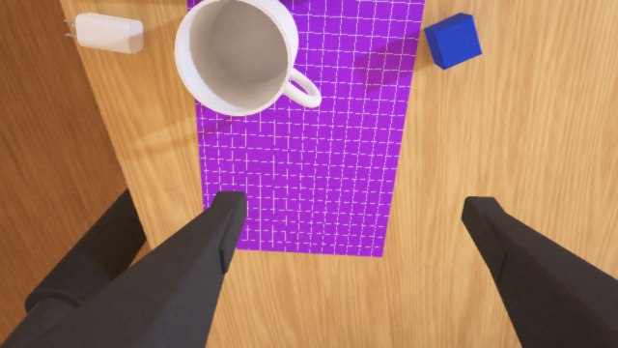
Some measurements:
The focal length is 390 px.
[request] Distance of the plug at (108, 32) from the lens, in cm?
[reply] ~36.0 centimeters
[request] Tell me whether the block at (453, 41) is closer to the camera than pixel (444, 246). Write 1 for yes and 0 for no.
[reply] 1
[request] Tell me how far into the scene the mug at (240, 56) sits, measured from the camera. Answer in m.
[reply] ~0.396 meters
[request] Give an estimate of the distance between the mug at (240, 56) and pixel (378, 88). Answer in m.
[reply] ~0.145 meters
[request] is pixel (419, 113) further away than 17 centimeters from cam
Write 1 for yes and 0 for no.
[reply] 1
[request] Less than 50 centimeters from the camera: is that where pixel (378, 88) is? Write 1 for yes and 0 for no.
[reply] 1
